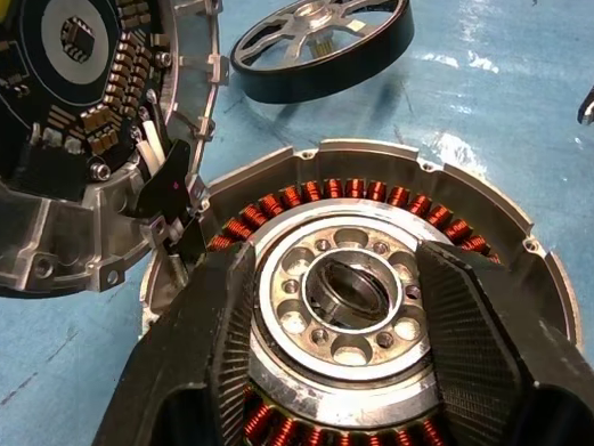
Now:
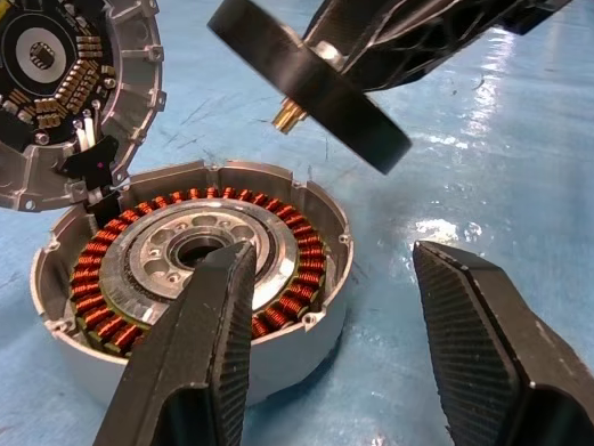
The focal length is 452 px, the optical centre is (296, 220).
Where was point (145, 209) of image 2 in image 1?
[239, 230]
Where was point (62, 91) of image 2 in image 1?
[111, 90]
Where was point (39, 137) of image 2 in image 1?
[97, 171]
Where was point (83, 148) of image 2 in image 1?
[153, 170]
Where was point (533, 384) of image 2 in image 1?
on the gripper
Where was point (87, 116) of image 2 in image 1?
[145, 118]
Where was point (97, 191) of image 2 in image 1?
[177, 221]
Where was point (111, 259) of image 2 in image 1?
hidden
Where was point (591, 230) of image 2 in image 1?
out of view
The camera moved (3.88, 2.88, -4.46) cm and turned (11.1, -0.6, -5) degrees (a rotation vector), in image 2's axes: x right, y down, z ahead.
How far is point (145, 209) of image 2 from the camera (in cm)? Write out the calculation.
In image 1: (239, 230)
Lens distortion: small
Corrected for the turn = (239, 230) rotated by (-11.1, 0.6, 5) degrees = (238, 314)
Disparity in y = 314 − 209 = 105 px
Pixels from centre = 314 − 220 = 94 px
Depth = (focal length × move down − pixels from centre × move ahead) / disparity = (452 × 2.88 − 94 × (-4.46)) / 105 = (1301.76 − (-419.24)) / 105 = 1721 / 105 = 16.4 cm
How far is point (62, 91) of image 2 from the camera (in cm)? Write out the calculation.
In image 1: (111, 90)
Lens distortion: small
Corrected for the turn = (111, 90) rotated by (-11.1, 0.6, 5) degrees = (131, 167)
Disparity in y = 167 − 91 = 76 px
Pixels from centre = 167 − 220 = -53 px
Depth = (focal length × move down − pixels from centre × move ahead) / disparity = (452 × 2.88 − (-53) × (-4.46)) / 76 = (1301.76 − 236.38) / 76 = 1065.38 / 76 = 14.0 cm
